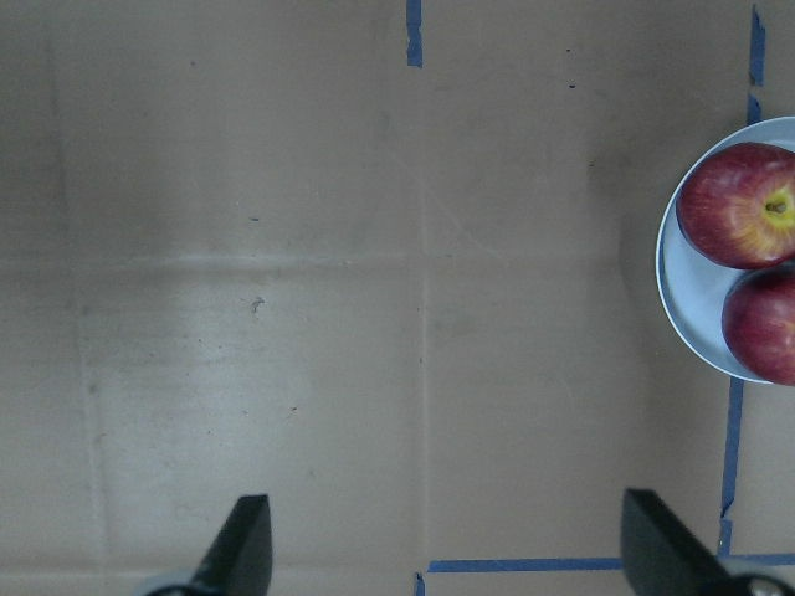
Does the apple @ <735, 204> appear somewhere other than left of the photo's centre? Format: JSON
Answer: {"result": "yes"}
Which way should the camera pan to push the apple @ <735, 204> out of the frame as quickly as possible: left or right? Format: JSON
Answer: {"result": "left"}
